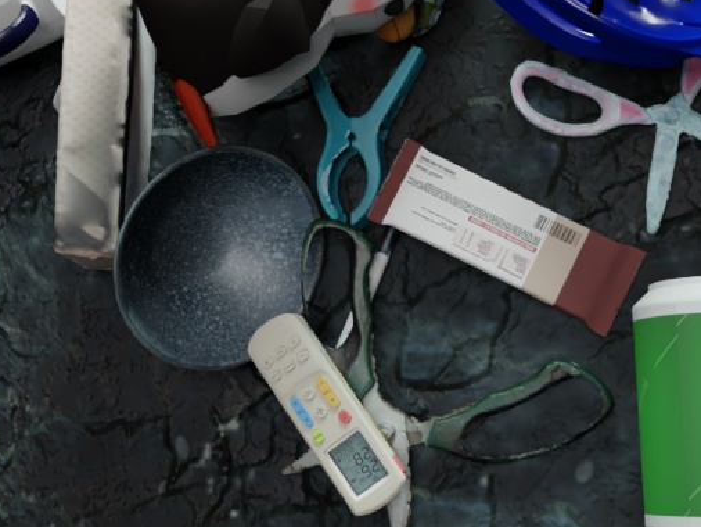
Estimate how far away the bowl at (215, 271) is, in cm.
77.8
